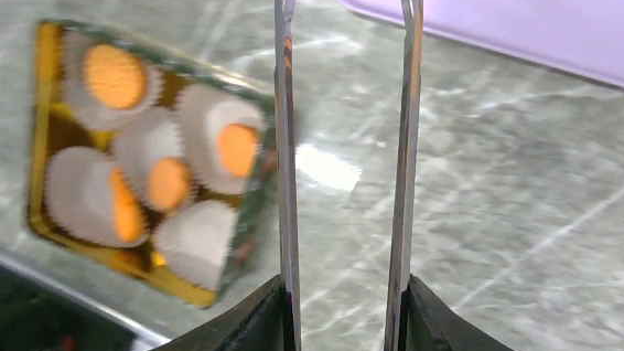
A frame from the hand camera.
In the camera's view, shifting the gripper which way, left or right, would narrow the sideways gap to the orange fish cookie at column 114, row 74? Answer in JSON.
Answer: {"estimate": "left"}
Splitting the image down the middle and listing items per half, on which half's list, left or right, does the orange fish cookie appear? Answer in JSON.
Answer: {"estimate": "left"}
